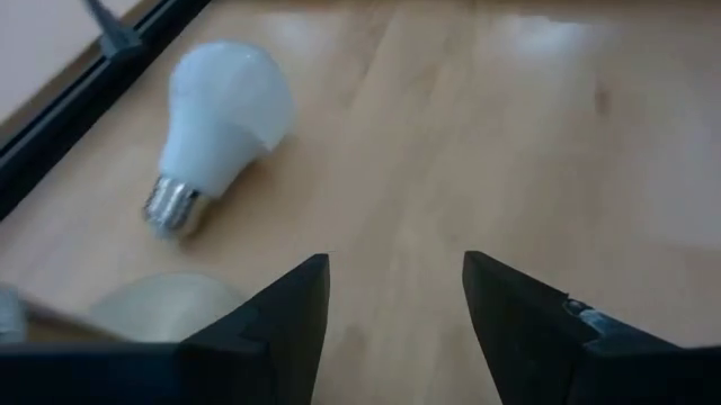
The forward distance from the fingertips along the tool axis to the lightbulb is 0.068 m.
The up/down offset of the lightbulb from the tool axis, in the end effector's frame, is 0.044 m up.
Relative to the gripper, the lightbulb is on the left.
